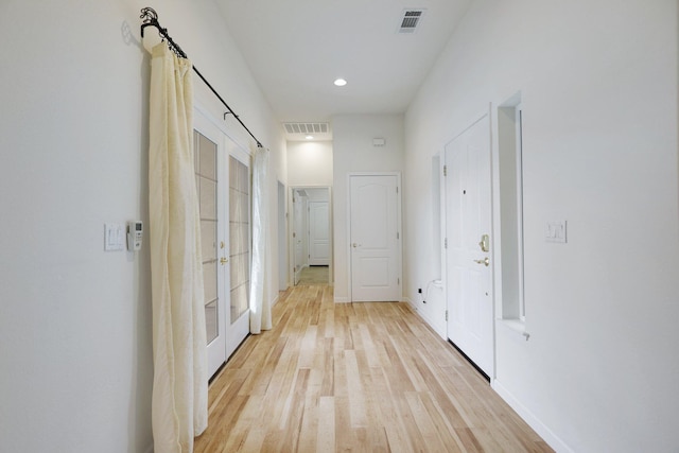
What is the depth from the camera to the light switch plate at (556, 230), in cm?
163.9
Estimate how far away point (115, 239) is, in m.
1.345
